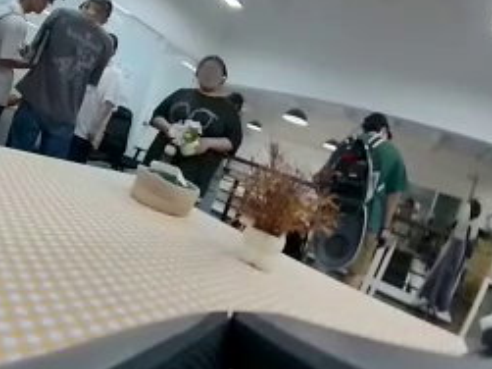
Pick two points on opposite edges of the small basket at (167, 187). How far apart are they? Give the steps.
True span ≈ 17.4 cm
Opposite edges: (134, 184), (194, 203)
Span in the image = √((194 - 134)² + (203 - 184)²) = 63 px
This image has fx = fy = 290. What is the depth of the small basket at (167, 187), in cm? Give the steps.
Depth = focal length × true span / span in the image = 290 × 17.4 / 63 = 80.1 cm
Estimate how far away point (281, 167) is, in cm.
59.3
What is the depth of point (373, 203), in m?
1.87
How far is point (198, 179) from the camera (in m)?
1.96
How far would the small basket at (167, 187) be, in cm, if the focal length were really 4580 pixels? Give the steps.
Depth = focal length × true span / span in the image = 4580 × 17.4 / 63 = 1265.0 cm
